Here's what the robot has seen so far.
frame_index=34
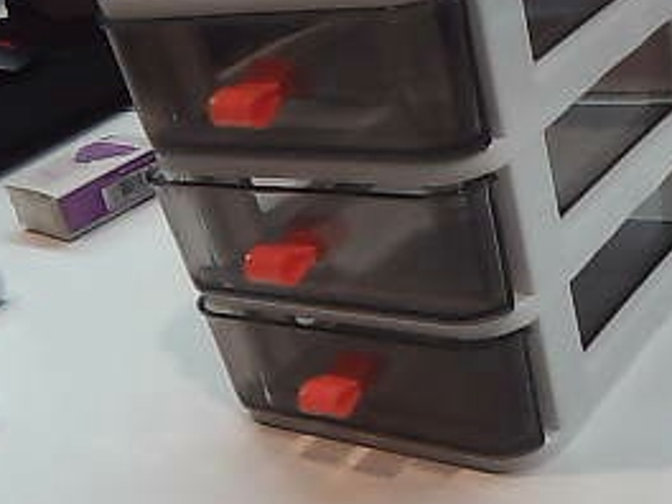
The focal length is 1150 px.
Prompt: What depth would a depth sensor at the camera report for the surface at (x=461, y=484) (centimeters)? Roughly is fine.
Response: 36 cm

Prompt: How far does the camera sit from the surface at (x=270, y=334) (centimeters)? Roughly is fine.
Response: 39 cm

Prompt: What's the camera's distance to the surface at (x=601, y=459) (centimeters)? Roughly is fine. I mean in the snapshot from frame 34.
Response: 35 cm

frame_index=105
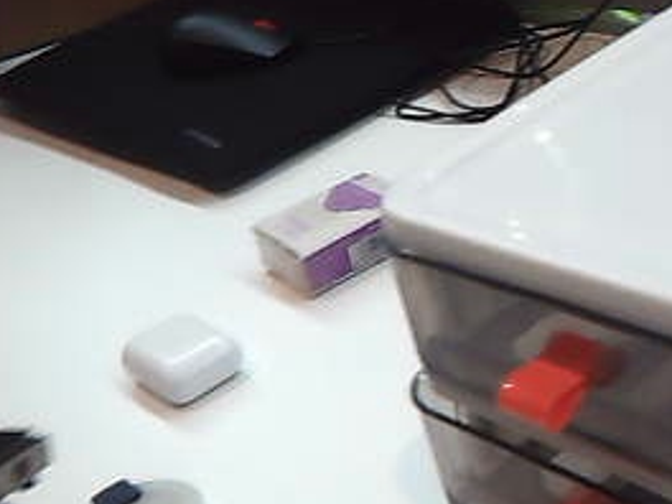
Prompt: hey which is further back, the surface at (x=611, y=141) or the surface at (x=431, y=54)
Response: the surface at (x=431, y=54)

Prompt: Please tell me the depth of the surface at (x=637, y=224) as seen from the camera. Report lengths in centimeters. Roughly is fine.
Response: 26 cm

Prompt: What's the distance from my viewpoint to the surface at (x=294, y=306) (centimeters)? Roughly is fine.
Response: 59 cm

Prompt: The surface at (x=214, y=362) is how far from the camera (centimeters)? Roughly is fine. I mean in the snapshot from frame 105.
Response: 53 cm

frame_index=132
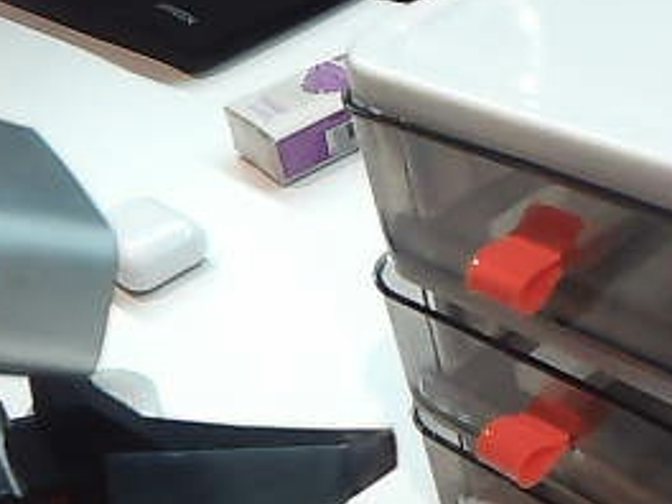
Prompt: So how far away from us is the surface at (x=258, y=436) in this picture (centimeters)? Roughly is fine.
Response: 27 cm

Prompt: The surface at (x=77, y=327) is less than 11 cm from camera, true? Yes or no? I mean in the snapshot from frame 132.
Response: no

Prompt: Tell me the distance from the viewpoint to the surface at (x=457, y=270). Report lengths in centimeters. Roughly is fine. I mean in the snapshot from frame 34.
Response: 33 cm

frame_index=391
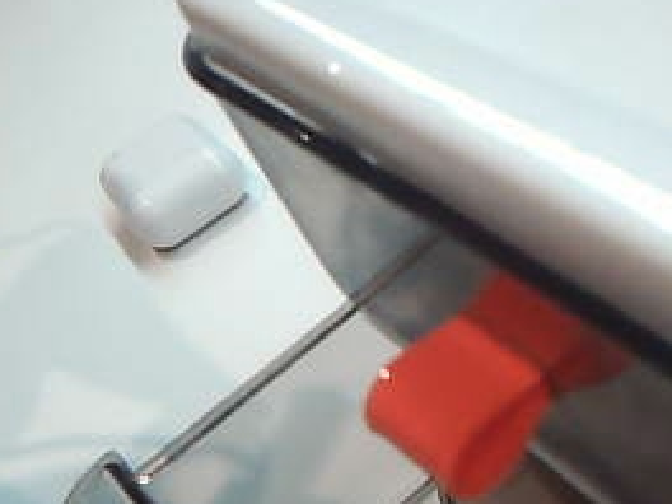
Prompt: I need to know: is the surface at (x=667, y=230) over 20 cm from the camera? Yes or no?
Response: no

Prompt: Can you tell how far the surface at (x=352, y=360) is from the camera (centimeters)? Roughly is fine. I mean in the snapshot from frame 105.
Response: 54 cm

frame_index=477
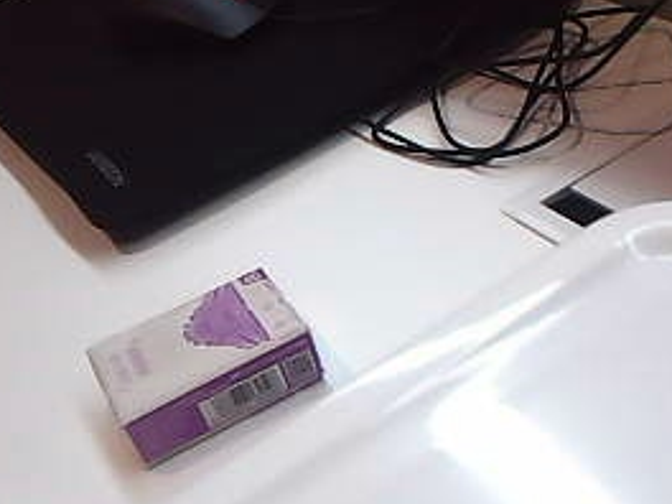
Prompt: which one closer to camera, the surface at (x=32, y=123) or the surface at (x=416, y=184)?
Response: the surface at (x=416, y=184)

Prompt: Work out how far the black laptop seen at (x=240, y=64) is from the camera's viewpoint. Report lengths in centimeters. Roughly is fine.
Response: 63 cm

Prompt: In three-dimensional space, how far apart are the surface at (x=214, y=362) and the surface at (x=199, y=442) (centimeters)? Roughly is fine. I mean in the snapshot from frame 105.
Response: 4 cm

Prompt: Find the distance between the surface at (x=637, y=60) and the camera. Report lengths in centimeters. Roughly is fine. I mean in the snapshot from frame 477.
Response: 56 cm

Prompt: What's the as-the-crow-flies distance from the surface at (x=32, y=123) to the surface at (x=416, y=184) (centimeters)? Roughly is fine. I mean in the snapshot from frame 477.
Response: 23 cm

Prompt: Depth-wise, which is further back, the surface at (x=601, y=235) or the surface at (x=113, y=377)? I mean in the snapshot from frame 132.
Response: the surface at (x=113, y=377)

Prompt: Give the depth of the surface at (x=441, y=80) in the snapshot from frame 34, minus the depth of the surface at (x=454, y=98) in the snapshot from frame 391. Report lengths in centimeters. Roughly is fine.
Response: 20 cm

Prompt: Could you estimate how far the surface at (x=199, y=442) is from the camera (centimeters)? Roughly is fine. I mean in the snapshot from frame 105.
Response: 51 cm

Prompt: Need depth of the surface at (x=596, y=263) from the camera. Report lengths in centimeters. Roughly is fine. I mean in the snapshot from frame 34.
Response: 39 cm

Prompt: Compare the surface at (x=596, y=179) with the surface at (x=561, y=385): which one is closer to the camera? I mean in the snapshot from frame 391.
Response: the surface at (x=596, y=179)

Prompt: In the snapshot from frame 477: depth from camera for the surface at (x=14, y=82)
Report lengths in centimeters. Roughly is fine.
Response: 70 cm

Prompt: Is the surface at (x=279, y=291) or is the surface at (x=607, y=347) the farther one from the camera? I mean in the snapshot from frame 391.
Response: the surface at (x=279, y=291)

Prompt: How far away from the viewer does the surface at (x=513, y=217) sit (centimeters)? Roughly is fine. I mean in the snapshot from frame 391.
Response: 10 cm

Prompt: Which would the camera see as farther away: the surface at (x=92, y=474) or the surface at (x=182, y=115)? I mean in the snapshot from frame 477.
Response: the surface at (x=182, y=115)

